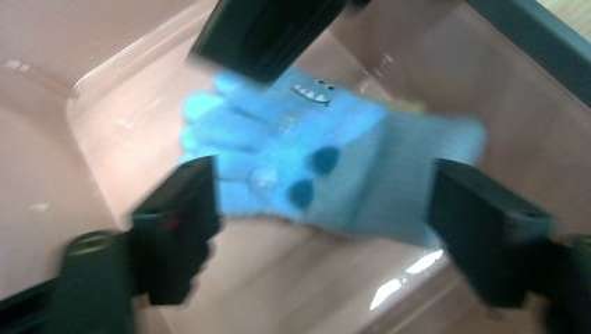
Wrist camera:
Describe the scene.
A blue glove with a toothy cartoon face lies in a shiny, pinkish plastic container. Blurry black gripper parts reach in from the edges of the view.

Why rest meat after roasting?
Resting helps the meat keep its juices when it is cut.

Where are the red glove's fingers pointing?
To the left, but it's blue.

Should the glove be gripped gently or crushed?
Gently

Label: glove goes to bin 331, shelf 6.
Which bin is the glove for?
The glove goes in bin 331.

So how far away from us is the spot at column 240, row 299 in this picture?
6.1 inches

